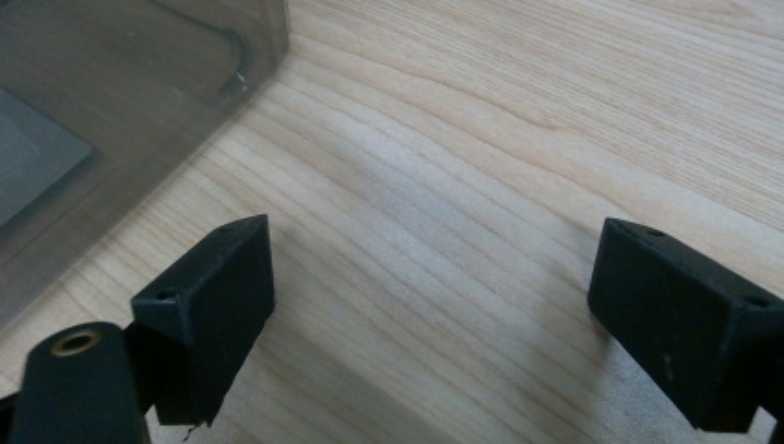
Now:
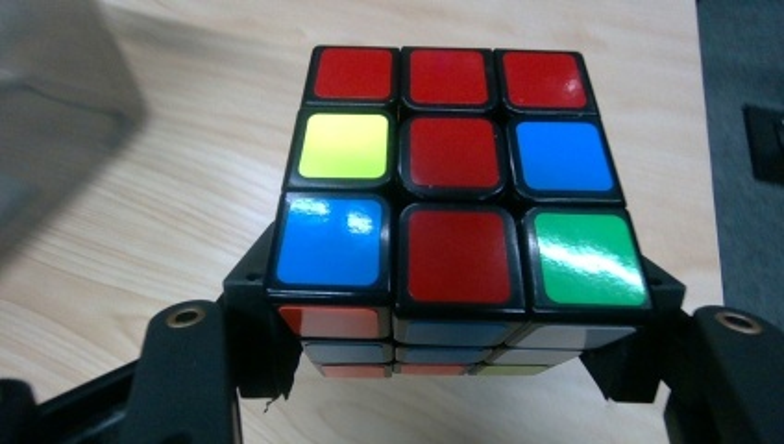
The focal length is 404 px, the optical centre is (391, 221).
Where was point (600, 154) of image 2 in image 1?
moved
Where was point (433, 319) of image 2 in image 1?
on the gripper
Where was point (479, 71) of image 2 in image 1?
moved
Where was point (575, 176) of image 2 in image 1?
out of view
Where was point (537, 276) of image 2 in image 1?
out of view
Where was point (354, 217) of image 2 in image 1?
moved
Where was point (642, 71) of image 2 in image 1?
out of view
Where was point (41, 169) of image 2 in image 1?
[111, 118]
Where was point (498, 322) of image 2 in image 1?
on the gripper
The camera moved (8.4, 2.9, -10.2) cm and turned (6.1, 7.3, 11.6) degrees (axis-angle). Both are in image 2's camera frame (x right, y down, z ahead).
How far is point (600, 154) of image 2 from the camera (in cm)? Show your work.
Match in image 1: it moved, so can't triangulate
Depth by eye ≈ 6.0 cm
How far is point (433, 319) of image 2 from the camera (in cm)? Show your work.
Match in image 1: it moves with the camera, so can't triangulate
Depth by eye ≈ 5.2 cm
